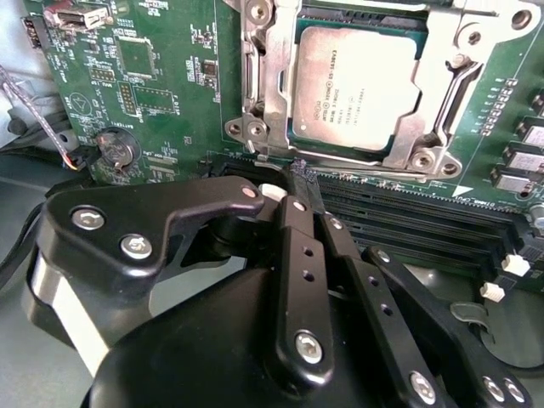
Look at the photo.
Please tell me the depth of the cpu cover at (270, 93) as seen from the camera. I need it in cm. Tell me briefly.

The cpu cover at (270, 93) sits 13.0 centimetres from the camera.

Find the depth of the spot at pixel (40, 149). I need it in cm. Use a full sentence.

The camera sees the spot at pixel (40, 149) at a depth of 22.6 centimetres.

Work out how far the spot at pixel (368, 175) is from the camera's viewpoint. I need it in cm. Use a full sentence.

The spot at pixel (368, 175) lies at roughly 15.0 centimetres from the camera.

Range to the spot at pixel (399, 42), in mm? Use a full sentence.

The camera sees the spot at pixel (399, 42) at a depth of 106 millimetres.

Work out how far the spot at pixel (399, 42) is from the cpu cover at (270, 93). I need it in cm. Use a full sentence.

A string stretched from the spot at pixel (399, 42) to the cpu cover at (270, 93) would measure 4.8 centimetres.

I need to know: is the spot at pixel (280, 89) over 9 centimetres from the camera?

yes

